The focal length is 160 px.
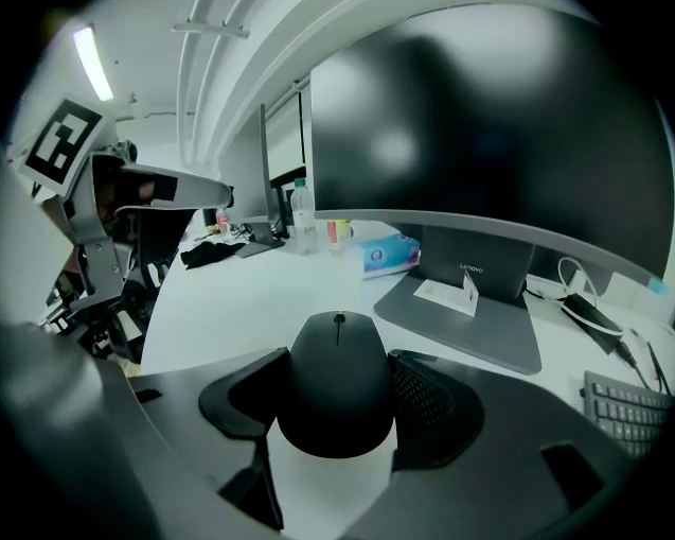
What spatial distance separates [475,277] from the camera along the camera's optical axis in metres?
0.198

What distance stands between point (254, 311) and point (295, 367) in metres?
0.177

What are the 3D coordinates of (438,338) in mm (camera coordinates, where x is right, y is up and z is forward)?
(110, -75, 150)

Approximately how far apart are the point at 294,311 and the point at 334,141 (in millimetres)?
273

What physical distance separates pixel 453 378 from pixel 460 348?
114 mm

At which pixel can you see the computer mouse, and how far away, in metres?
(335, 397), 0.073 metres

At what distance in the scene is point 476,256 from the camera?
190 millimetres

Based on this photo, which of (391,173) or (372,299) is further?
(372,299)

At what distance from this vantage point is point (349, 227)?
0.385m

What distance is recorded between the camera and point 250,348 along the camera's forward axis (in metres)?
0.166

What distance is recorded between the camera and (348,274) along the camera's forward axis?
0.331 m

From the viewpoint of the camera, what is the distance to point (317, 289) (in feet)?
0.939

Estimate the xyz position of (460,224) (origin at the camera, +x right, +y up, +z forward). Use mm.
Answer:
(130, 48, 141)

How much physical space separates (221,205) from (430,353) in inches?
10.08

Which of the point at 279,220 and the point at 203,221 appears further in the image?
the point at 203,221

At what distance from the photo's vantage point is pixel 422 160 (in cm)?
14.7

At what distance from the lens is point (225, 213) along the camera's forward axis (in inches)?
28.73

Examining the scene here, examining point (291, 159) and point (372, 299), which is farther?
point (291, 159)
